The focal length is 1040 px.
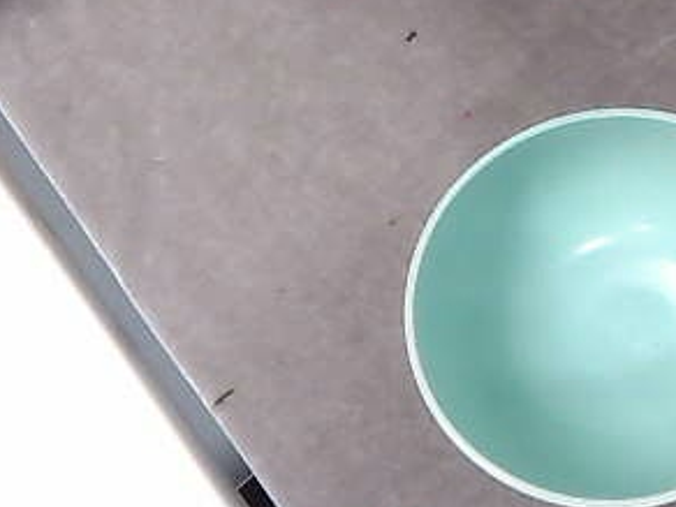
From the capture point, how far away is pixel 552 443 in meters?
0.330

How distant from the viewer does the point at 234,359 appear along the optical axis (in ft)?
1.296

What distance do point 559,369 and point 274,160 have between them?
14.3 cm

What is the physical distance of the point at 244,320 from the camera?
1.311ft

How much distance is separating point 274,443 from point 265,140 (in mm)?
123

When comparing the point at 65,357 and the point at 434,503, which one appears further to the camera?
the point at 65,357

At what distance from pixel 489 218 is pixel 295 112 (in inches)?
4.48

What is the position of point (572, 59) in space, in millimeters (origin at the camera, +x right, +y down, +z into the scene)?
(87, -72, 387)

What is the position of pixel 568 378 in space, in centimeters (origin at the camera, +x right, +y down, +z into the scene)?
(7.7, 4.2, 34.6)

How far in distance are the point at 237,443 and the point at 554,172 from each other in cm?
15.2

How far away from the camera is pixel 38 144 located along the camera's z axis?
461 millimetres

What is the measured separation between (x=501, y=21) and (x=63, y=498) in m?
0.247

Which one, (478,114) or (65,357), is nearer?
(478,114)

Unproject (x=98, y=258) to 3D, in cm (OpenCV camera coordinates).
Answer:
(-9.8, 0.2, 43.2)

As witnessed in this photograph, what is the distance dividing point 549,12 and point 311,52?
0.096m

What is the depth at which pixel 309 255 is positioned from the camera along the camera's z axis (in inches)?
15.71

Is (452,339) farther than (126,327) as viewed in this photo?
No

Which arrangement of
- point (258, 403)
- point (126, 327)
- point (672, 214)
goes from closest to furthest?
point (672, 214) < point (258, 403) < point (126, 327)

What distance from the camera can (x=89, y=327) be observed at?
1.381 feet

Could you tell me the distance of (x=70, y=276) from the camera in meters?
0.433

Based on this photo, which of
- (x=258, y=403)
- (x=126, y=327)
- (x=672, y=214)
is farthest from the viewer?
(x=126, y=327)

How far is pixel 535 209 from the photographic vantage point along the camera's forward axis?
345mm

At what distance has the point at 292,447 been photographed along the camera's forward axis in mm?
376
